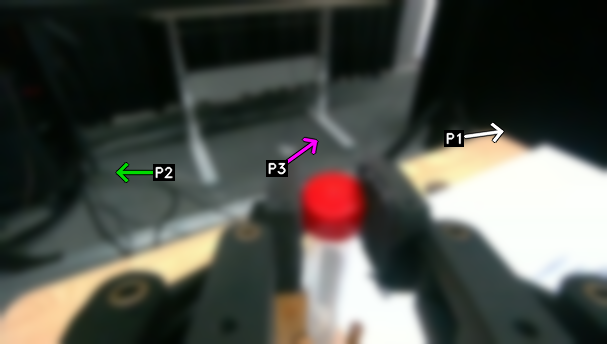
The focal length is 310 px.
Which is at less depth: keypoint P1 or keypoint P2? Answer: keypoint P1
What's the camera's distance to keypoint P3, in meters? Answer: 1.7
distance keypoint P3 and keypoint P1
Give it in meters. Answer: 0.9
